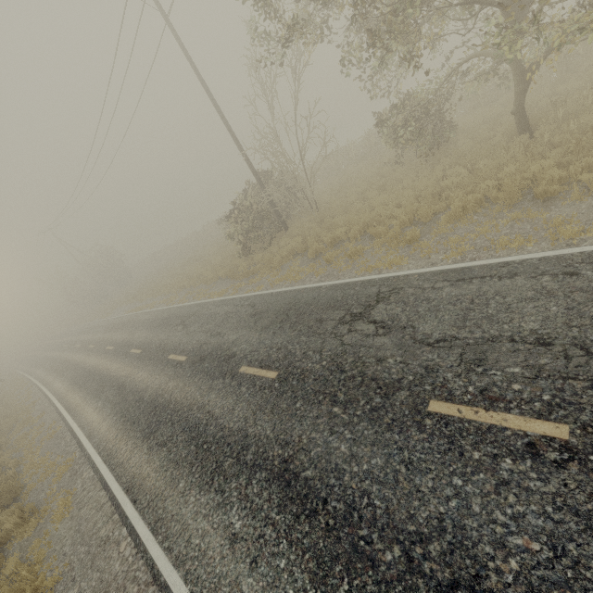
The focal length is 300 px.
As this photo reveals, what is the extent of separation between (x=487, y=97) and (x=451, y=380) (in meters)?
17.4

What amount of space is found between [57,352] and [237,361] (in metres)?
29.1

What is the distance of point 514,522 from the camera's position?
2910mm

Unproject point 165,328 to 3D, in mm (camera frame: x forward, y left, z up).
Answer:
(14906, 6591, -1607)

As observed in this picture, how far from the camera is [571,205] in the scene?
642 centimetres

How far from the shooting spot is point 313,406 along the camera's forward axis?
18.0 feet

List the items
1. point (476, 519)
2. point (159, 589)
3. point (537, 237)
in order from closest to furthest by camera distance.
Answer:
point (476, 519) < point (159, 589) < point (537, 237)

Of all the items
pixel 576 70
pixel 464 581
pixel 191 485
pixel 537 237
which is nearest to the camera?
pixel 464 581

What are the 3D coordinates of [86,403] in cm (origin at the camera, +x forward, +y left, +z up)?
(1263, 894, -456)

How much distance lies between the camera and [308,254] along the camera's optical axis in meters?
12.1

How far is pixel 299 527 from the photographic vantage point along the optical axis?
3.99 meters

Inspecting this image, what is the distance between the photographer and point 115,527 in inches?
243

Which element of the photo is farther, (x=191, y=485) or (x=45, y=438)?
(x=45, y=438)

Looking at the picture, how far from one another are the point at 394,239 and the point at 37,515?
1262 centimetres

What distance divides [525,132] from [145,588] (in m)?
15.2

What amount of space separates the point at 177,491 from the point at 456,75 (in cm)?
1515

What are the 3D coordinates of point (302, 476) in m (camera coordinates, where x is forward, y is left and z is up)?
(4.53, -0.09, -2.75)

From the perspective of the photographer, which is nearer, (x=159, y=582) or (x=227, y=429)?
(x=159, y=582)

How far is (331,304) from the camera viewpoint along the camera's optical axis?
8.12 meters

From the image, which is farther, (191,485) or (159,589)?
(191,485)

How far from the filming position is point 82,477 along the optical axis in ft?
27.8
